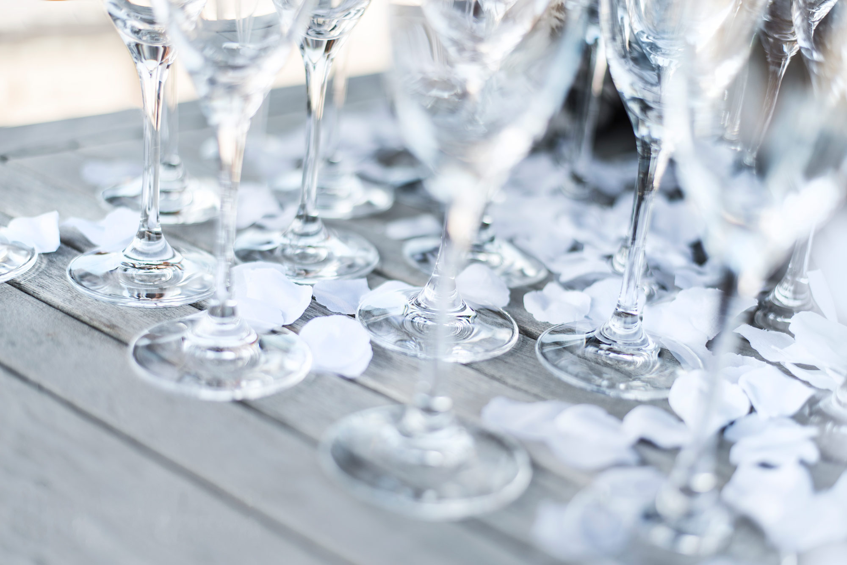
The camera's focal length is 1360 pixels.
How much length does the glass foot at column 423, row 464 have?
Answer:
roughly 68 millimetres
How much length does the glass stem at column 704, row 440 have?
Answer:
roughly 83 millimetres
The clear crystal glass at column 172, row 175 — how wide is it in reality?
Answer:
roughly 76 millimetres
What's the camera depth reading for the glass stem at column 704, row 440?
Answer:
roughly 436 millimetres
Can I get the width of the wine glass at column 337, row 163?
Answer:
roughly 61 millimetres
